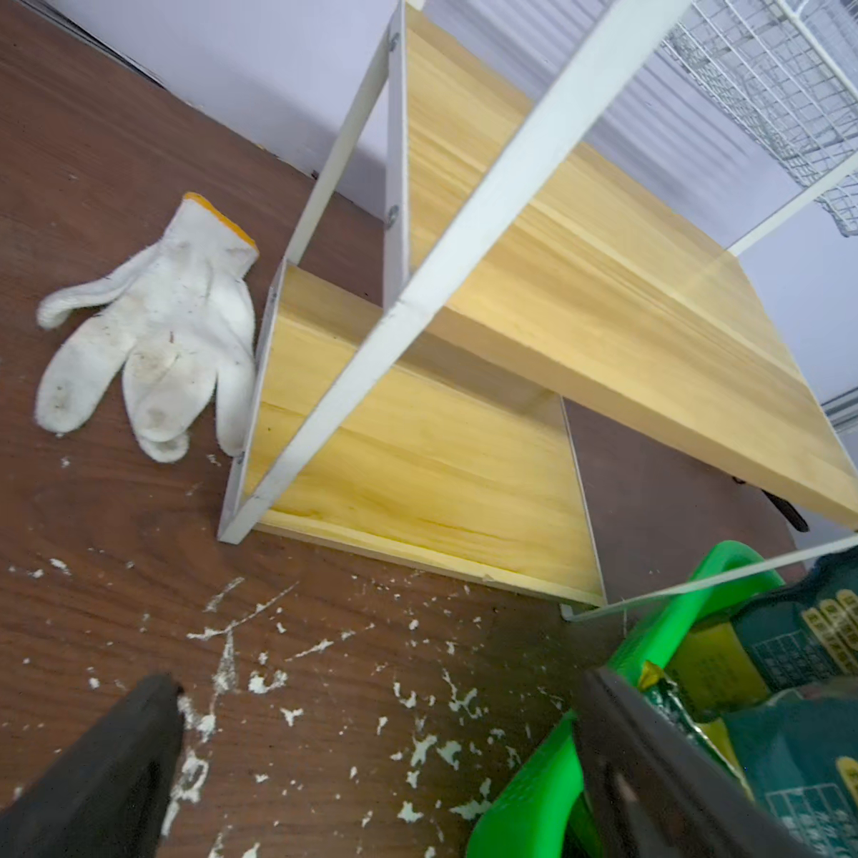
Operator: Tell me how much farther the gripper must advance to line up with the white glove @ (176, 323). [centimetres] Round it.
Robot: 24cm
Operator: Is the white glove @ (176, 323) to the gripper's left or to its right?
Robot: left
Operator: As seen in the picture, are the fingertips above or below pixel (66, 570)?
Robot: below
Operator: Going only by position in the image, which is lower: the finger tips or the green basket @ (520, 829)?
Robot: the green basket @ (520, 829)
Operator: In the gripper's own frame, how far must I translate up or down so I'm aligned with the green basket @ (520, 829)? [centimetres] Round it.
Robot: 15cm down
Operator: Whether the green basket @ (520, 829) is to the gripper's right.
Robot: yes
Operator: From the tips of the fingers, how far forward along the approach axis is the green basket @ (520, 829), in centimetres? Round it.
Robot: 5cm
